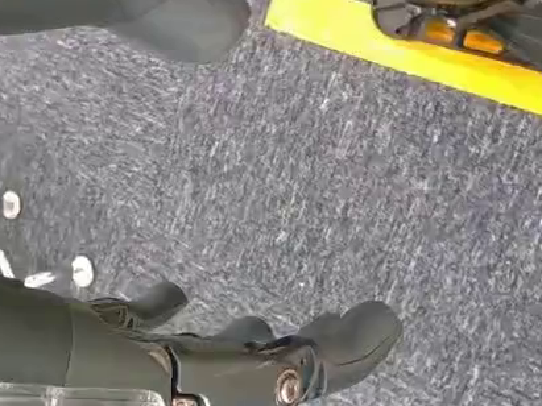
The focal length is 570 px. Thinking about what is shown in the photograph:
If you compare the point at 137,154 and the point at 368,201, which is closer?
the point at 368,201

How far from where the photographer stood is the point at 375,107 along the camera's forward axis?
68.2cm

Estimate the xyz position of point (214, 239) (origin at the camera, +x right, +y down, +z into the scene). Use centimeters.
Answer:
(-8.1, 5.1, 80.8)

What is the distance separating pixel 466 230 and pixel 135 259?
49.8 centimetres

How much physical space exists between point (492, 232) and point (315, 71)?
0.28 metres

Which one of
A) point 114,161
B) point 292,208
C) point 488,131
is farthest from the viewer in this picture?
point 114,161

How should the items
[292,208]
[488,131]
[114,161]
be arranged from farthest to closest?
1. [114,161]
2. [292,208]
3. [488,131]

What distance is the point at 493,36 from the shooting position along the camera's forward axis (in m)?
0.59

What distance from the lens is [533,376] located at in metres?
0.61

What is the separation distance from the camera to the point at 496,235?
0.62 m

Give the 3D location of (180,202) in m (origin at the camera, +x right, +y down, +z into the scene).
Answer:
(-0.135, -0.002, 0.836)

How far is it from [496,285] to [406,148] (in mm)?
178

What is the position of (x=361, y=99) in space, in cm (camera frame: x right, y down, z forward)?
(10.9, -12.5, 68.9)

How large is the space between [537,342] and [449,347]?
3.59 inches

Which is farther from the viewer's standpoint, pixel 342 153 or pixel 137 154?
pixel 137 154

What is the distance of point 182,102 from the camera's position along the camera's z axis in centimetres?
82.7

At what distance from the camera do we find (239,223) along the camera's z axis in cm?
78.6

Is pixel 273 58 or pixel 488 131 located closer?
pixel 488 131

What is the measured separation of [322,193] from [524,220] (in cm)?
23.3

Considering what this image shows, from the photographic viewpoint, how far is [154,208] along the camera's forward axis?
86.3 centimetres

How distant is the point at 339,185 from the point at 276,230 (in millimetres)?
108

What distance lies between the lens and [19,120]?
1.01m

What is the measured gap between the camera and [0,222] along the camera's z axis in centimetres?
105.0
